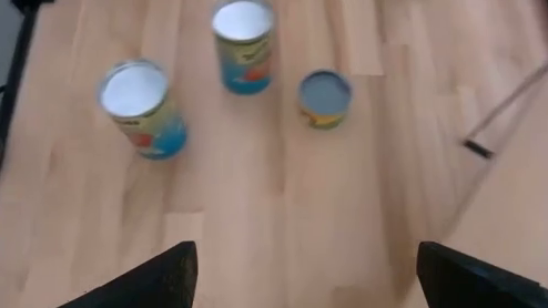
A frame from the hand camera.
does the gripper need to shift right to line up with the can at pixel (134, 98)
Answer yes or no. No.
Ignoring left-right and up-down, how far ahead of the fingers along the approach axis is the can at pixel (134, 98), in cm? Approximately 26.3 centimeters.
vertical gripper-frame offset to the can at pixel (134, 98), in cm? Up 2.0 centimeters.
